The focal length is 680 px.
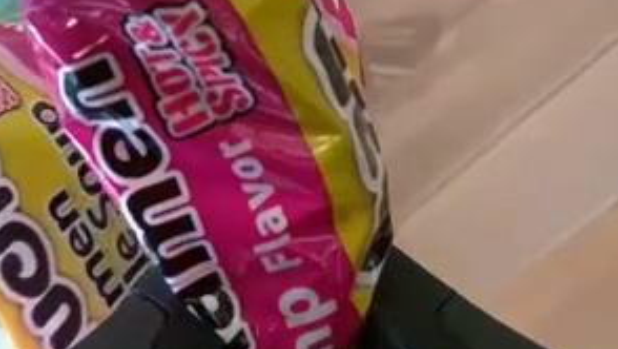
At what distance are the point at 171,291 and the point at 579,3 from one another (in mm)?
168

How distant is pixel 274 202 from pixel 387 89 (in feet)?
0.469

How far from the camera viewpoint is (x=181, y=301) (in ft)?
0.233

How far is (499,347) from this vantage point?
6.8 cm

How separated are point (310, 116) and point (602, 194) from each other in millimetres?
172

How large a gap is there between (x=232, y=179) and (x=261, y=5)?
0.72 inches

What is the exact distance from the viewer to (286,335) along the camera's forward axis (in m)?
0.070

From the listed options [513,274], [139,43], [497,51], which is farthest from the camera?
[513,274]

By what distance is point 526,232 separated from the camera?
0.725 ft

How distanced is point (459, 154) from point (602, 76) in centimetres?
4.6

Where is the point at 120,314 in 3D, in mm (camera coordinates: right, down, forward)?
(-19, 14, 68)

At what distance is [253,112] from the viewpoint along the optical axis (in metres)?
0.068

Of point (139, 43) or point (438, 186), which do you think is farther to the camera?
point (438, 186)

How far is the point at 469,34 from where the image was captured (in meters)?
0.202

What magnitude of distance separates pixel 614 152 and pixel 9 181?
180 millimetres

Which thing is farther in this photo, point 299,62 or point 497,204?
point 497,204

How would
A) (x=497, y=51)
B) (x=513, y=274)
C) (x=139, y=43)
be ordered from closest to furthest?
(x=139, y=43) < (x=497, y=51) < (x=513, y=274)

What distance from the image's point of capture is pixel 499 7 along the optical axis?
20.0 cm

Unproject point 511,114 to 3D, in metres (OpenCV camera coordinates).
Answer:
(0.059, -0.018, 0.210)

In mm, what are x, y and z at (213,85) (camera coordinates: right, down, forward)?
(-10, -9, 67)

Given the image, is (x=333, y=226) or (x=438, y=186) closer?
(x=333, y=226)

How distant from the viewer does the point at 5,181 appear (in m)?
0.090

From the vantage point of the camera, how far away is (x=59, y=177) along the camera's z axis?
0.095 meters
